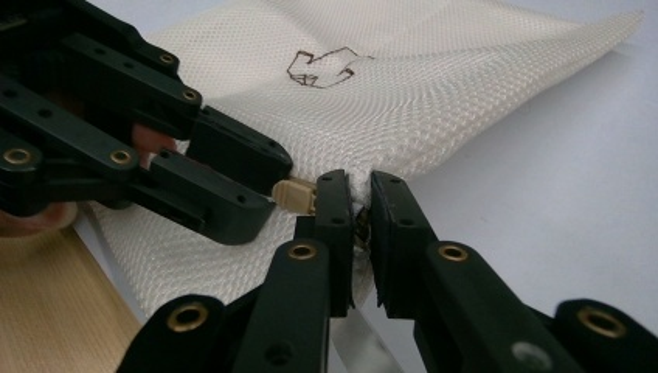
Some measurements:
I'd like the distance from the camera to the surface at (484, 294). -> 0.057 metres
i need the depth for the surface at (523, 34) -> 0.269 metres
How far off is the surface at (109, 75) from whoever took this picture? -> 0.124 metres
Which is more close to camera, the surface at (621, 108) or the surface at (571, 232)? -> The surface at (571, 232)
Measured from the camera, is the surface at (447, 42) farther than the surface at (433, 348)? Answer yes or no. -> Yes
